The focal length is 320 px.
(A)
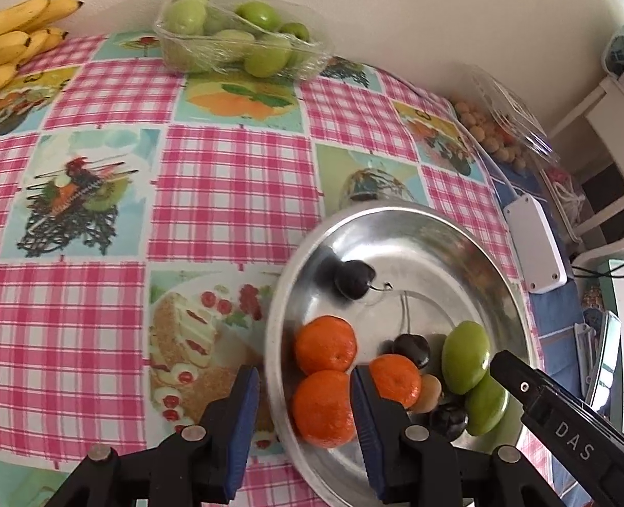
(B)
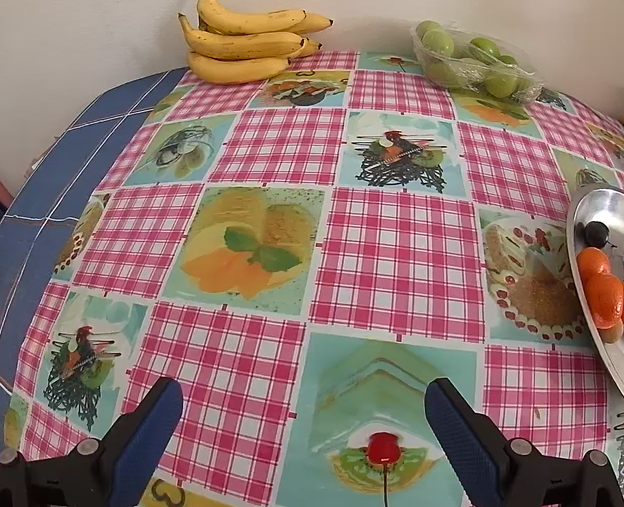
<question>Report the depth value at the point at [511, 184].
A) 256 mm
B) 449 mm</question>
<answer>A</answer>
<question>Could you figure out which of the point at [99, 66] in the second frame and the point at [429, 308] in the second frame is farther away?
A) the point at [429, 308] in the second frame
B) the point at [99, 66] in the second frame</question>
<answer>B</answer>
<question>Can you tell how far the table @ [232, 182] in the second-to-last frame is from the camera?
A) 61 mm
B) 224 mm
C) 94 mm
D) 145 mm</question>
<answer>B</answer>
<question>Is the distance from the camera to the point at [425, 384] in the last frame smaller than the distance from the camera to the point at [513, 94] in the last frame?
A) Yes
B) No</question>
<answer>A</answer>
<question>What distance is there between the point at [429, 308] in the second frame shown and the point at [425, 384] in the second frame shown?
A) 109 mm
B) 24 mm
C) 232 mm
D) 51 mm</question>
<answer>D</answer>
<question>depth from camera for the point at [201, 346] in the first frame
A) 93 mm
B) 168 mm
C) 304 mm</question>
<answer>B</answer>
